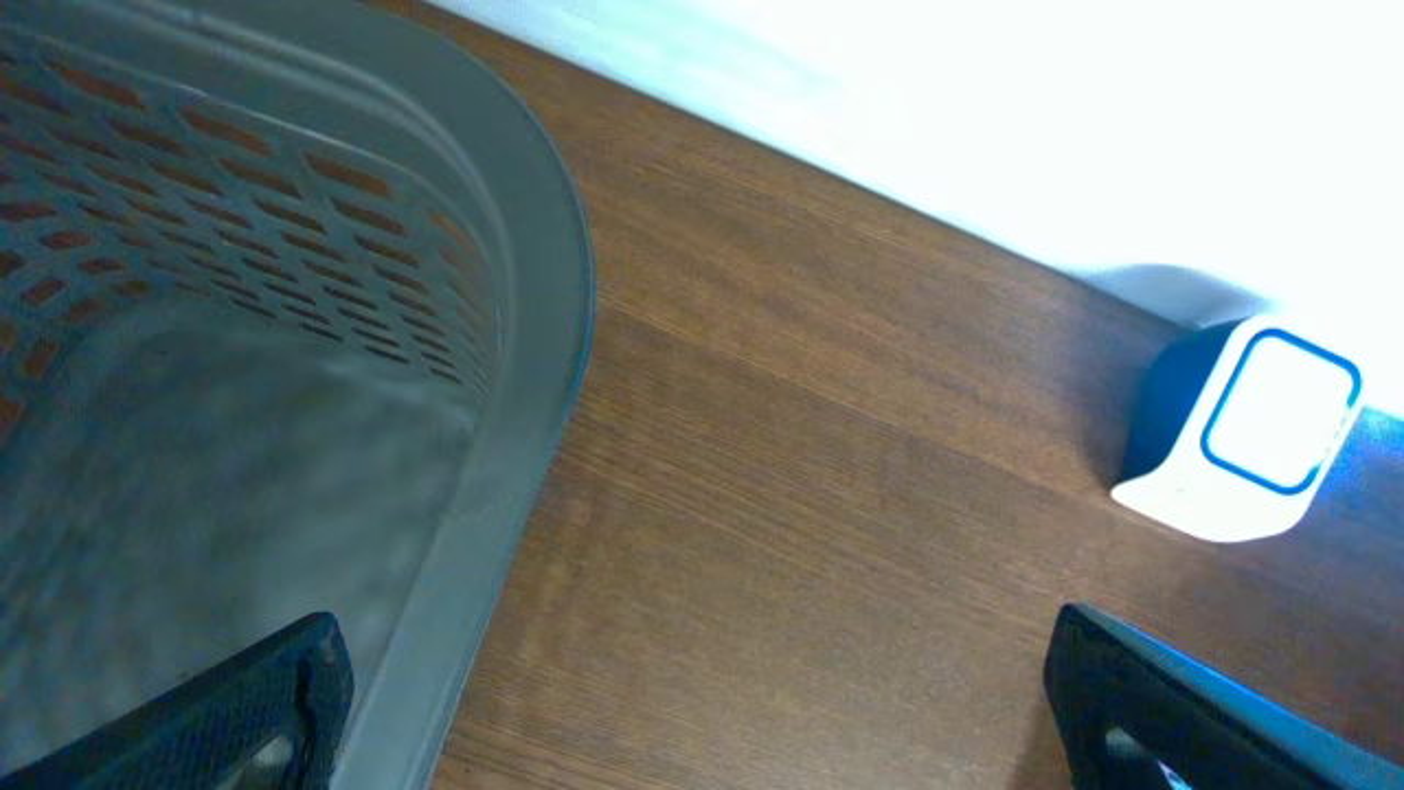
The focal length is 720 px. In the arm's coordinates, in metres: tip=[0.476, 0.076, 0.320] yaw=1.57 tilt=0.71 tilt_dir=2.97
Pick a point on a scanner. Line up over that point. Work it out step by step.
Scanner: pixel (1253, 429)
Spot straight below the gripper: (618, 588)
Gap right in the picture ~ 0.361 m
Gap up in the picture ~ 0.091 m
Picture right, in the arm's axes = (cos(yaw), sin(yaw)) = (cos(1.57), sin(1.57)) = (0.001, 1.000)
Picture up, in the arm's axes = (-sin(yaw), cos(yaw)) = (-1.000, 0.001)
Move = gap right * picture right + gap up * picture up = 0.361 * (0.001, 1.000) + 0.091 * (-1.000, 0.001) = (-0.091, 0.361) m
New position = tip + move = (0.476, 0.076) + (-0.091, 0.361) = (0.385, 0.437) m
Distance to move = sqrt((-0.091)**2 + 0.361**2) = 0.372 m
Lined up before moving (within 0.02 m)? 0.372 >= 0.02, so no
